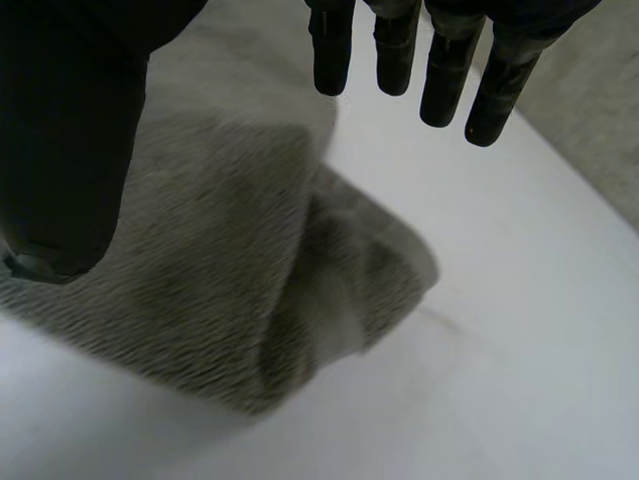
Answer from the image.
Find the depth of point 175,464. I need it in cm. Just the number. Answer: 15.5
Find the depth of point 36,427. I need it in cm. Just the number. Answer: 14.3
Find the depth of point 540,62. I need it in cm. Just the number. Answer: 62.6
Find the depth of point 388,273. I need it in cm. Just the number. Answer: 26.6
